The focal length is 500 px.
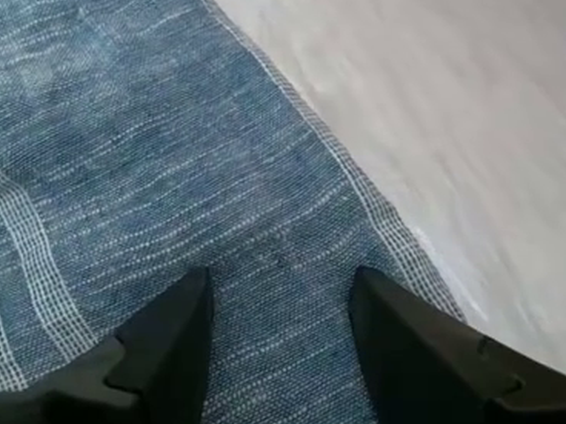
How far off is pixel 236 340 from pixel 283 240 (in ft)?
0.083

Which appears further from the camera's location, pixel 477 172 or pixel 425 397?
pixel 477 172

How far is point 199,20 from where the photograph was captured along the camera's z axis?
14.2cm

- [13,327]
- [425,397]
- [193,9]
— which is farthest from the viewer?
[193,9]

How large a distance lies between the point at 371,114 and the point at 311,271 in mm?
46

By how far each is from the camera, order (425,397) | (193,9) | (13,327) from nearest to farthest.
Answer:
(425,397), (13,327), (193,9)

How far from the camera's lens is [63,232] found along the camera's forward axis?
11.3cm

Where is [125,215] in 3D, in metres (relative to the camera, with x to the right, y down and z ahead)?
(-0.038, 0.001, 0.116)

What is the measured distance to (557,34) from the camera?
146 mm

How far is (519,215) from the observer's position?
0.407 ft

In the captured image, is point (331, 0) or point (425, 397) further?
point (331, 0)

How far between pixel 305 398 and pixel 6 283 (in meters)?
0.071

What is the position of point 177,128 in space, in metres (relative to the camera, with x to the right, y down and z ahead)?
(-0.027, -0.022, 0.127)

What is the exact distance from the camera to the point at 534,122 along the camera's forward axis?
0.134 metres

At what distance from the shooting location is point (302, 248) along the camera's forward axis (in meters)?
0.117

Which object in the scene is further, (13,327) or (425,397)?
(13,327)

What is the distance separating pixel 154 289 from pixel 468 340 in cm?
6.5

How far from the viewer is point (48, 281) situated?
0.108 metres

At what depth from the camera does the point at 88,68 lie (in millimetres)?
130

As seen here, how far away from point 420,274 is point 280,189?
3.7cm

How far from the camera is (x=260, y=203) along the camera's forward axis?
4.71 inches

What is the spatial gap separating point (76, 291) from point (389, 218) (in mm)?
73

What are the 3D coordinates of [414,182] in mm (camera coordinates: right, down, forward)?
(32, -7, 127)
